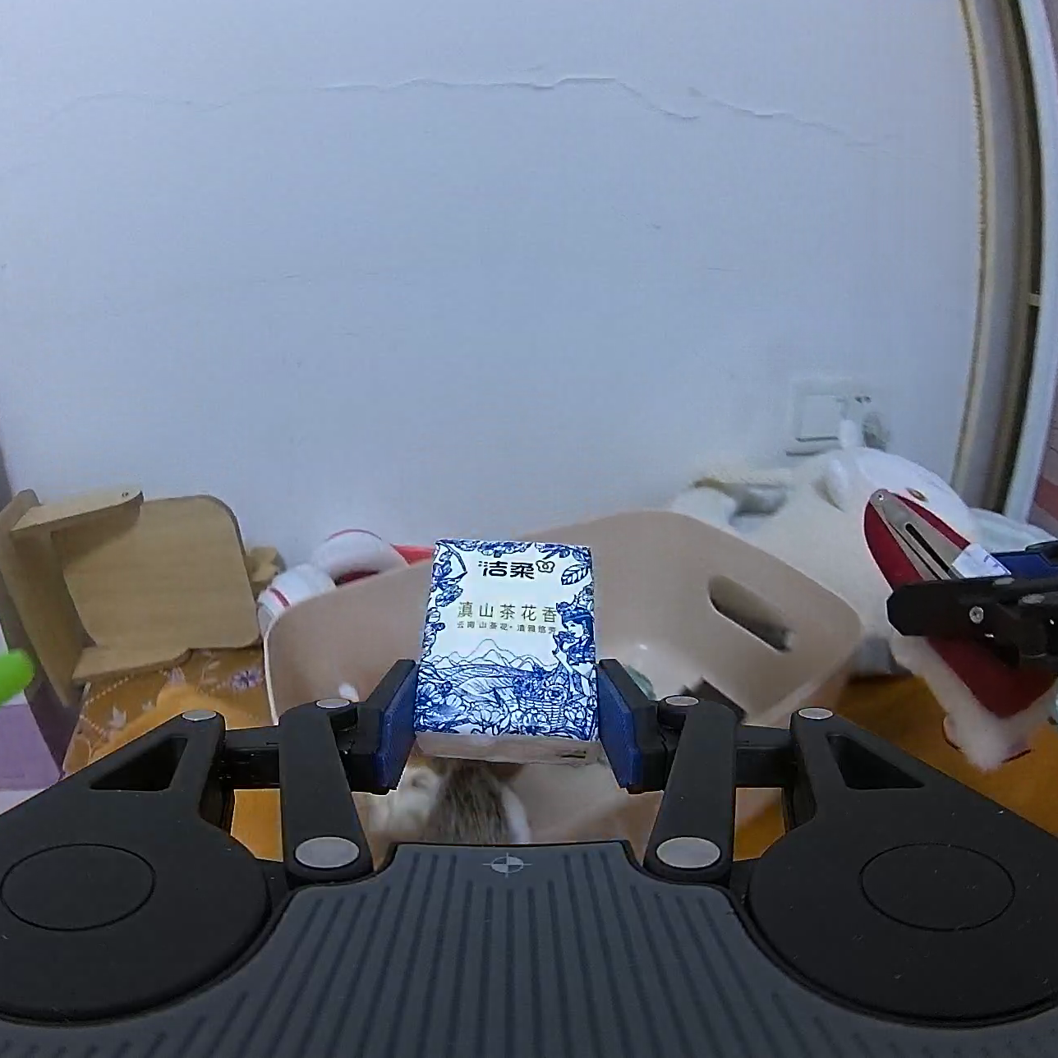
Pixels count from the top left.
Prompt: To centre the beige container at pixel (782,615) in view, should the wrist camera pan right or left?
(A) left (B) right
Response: B

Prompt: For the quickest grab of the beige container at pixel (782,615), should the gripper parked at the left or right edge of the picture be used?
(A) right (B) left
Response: A

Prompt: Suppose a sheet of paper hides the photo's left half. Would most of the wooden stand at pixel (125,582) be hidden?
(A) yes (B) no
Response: A

